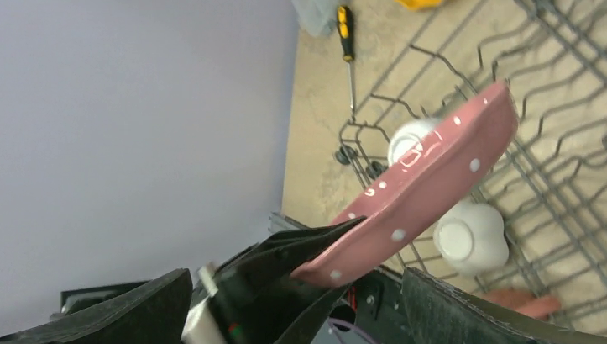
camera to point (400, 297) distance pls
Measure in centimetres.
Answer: 58.0 centimetres
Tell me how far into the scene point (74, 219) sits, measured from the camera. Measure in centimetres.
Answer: 68.0 centimetres
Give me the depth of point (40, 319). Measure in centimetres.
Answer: 67.4 centimetres
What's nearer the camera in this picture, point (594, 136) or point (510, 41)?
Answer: point (594, 136)
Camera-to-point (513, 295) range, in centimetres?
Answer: 41.3 centimetres
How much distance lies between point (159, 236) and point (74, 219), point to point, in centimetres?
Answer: 16.6 centimetres
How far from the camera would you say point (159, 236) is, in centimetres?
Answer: 77.5 centimetres
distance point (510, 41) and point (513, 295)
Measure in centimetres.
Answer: 30.4 centimetres
